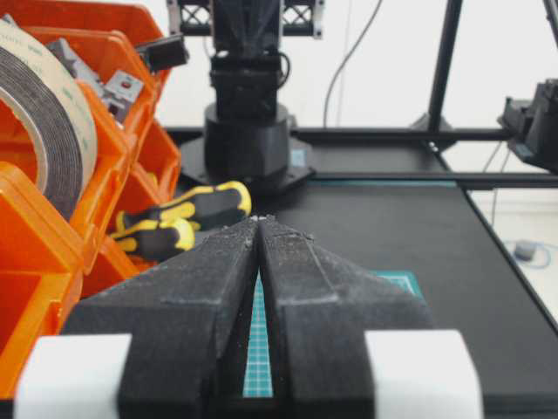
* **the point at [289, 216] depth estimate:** 74 centimetres.
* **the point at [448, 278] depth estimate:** 11 centimetres.
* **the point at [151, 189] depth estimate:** 44 centimetres.
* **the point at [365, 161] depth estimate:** 89 centimetres.
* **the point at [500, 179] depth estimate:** 82 centimetres.
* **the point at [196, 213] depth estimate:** 40 centimetres.
